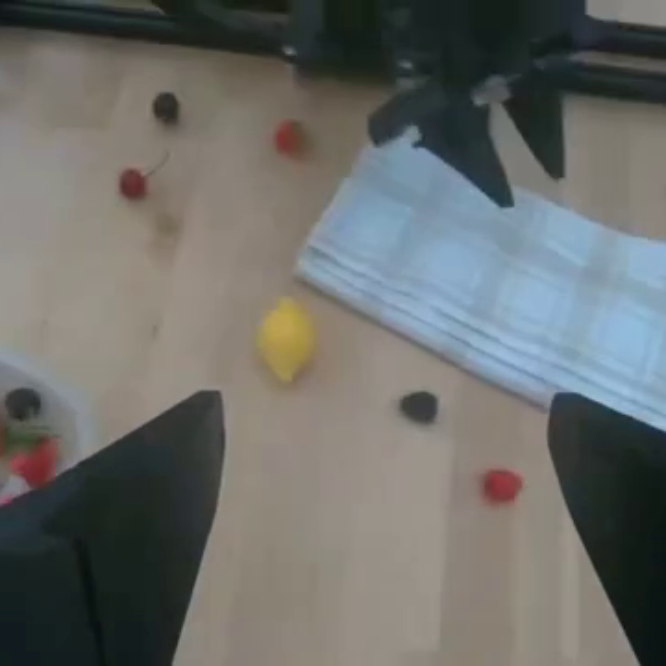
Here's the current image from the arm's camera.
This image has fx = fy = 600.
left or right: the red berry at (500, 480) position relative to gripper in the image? right
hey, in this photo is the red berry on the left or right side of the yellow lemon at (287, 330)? right
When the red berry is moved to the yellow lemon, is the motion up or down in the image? up
